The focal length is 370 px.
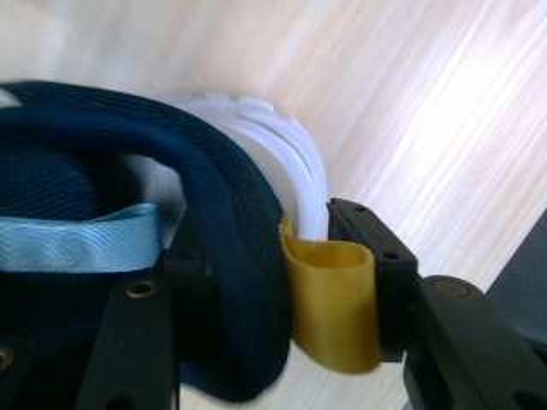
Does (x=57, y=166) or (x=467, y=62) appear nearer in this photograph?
(x=57, y=166)

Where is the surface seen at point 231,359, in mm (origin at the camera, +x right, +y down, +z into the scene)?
(-9, 33, 78)

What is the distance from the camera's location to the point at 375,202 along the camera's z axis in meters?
0.176

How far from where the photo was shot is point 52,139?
0.339ft

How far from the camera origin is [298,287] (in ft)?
0.260

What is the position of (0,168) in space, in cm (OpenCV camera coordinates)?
(-9.2, -1.2, 11.7)

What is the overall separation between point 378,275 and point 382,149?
0.104 meters

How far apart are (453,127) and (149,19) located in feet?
0.456

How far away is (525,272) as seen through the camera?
1.083 ft

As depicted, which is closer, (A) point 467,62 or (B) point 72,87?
(B) point 72,87

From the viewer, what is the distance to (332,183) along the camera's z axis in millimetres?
170

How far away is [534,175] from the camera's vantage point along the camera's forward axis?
188mm

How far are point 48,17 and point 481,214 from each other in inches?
8.16

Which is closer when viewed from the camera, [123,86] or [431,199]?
[123,86]

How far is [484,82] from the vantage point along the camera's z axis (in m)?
0.173

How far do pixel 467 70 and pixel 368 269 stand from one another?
0.135 metres

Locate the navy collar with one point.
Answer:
[236, 222]

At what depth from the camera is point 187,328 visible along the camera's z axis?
0.077 m
